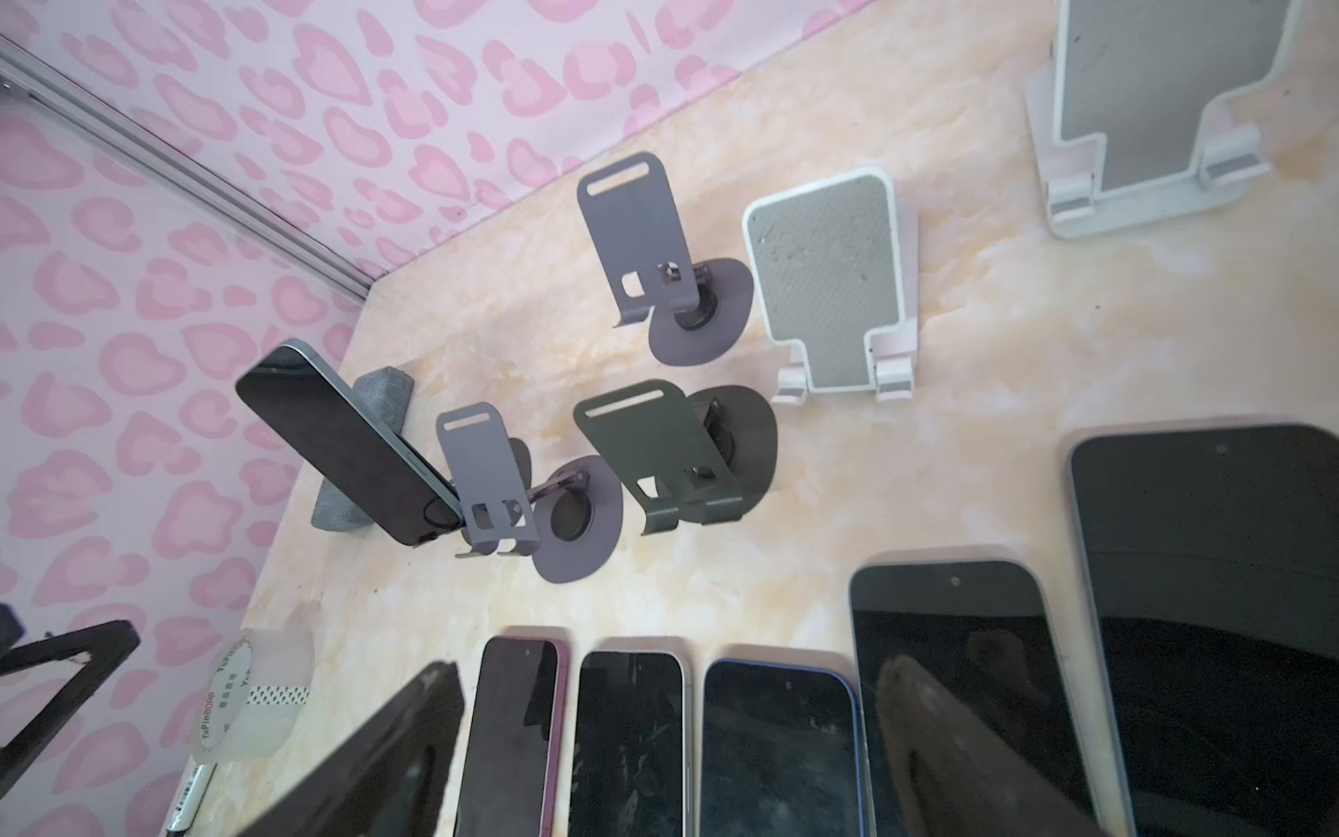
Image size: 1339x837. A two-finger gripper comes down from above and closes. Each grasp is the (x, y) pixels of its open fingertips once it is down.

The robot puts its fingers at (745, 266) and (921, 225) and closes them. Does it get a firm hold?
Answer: Yes

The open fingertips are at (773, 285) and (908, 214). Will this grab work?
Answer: No

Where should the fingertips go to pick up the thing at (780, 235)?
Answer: [[741, 259], [930, 214]]

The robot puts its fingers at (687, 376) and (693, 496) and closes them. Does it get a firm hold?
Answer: Yes

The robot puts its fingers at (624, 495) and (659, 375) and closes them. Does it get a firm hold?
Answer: Yes

